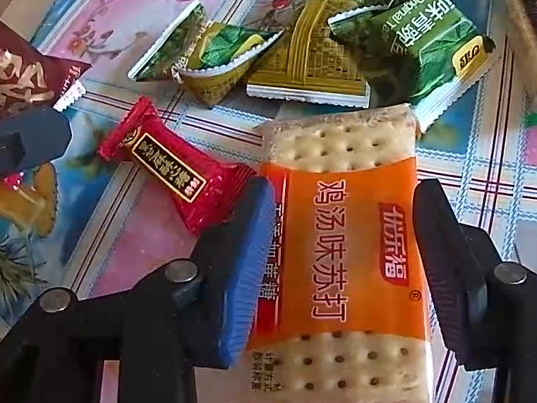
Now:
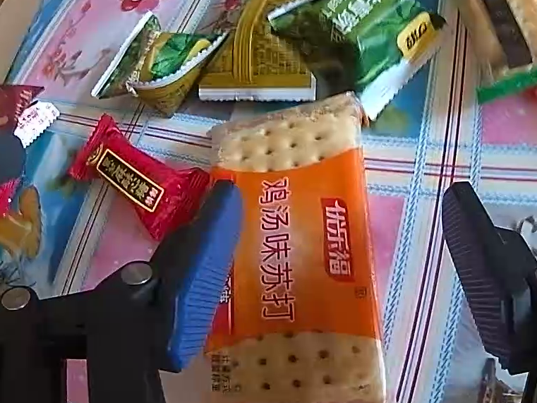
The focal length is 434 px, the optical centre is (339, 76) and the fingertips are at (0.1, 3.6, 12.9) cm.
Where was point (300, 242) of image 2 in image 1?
[355, 244]
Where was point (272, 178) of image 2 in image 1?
[328, 179]
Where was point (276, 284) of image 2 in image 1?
[328, 284]
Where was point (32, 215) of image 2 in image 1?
[47, 192]
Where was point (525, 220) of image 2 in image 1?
out of view
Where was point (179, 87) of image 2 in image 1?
[228, 79]
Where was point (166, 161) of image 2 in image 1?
[208, 153]
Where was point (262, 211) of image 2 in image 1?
[316, 211]
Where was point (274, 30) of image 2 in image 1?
[333, 35]
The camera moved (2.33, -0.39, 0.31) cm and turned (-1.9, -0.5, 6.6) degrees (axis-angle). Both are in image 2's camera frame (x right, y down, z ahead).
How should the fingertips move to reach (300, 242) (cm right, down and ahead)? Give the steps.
In image 1: (355, 244)
Lens distortion: small
Without the rotation = (355, 244) rotated by (1.9, 0.5, -6.6) degrees = (377, 225)
Parallax in x = 377 - 300 = 77 px
Pixels from centre = 377 - 339 = 38 px
Depth = (focal length × move right - pixels from centre × move ahead) / parallax = (434 × 2.33 - 38 × 0.31) / 77 = (1011.22 - 11.78) / 77 = 999.44 / 77 = 13.0 cm
Right of the camera ≈ -1.2 cm
Down from the camera ≈ 5.3 cm
From the fingertips = (right, down, depth) - fingertips = (-1.2, 5.3, 13.0) - (0.1, 3.6, 12.9) = (-1.3, 1.7, 0.1) cm
Is that point where the fingertips would close? maybe
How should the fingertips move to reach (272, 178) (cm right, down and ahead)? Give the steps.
In image 1: (328, 179)
Lens distortion: small
Without the rotation = (328, 179) rotated by (1.9, 0.5, -6.6) degrees = (343, 164)
Parallax in x = 343 - 272 = 71 px
Pixels from centre = 343 - 339 = 4 px
Depth = (focal length × move right - pixels from centre × move ahead) / parallax = (434 × 2.33 - 4 × 0.31) / 71 = (1011.22 - 1.24) / 71 = 1009.98 / 71 = 14.2 cm
Right of the camera = (x - centre x) × depth / focal length = (272 - 339) × 14.2 / 434 = -2.2 cm
Down from the camera = (y - centre y) × depth / focal length = (178 - 76) × 14.2 / 434 = 3.3 cm
From the fingertips = (right, down, depth) - fingertips = (-2.2, 3.3, 14.2) - (0.1, 3.6, 12.9) = (-2.3, -0.3, 1.3) cm
Is that point where the fingertips would close? maybe
